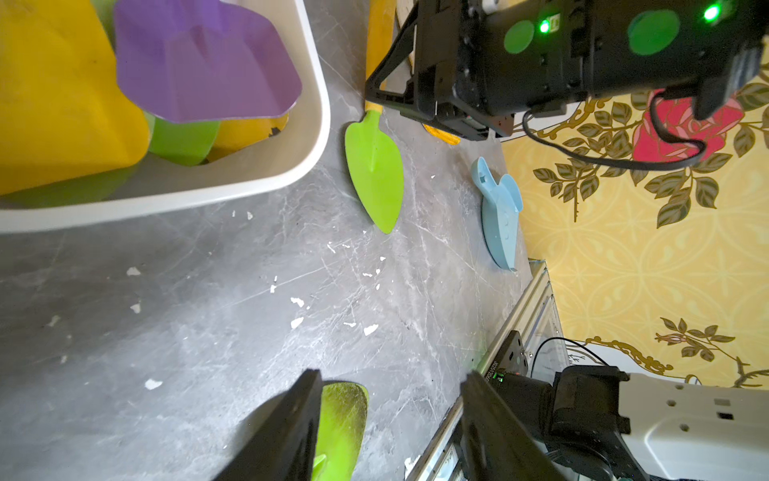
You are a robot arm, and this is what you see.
Operator: Measuring the purple blade @ 204,61's sideways offset from the gripper along the camera's left-to-right axis, is it negative or positive?
(1) positive
(2) negative
Robot: (2)
Operator: A scanner reads this picture one horizontal line at a time, beginning with the top line. Which of the shovel @ 375,164 or the purple blade @ 204,61 does it reach first?
(1) the shovel
(2) the purple blade
Robot: (2)
Operator: Which vertical edge of the picture, left or right, is furthest from the purple blade @ 204,61?
(1) right
(2) left
Robot: (1)
Operator: Does `assert z(the purple blade @ 204,61) <= z(the shovel @ 375,164)` pass, with z the distance along the camera's optical axis?
(1) yes
(2) no
Robot: (1)
Operator: If you convert top-origin pixel y to y-up coordinates using y' = height - y, which has the larger y', the purple blade @ 204,61 or the shovel @ 375,164?
(1) the shovel
(2) the purple blade
Robot: (2)
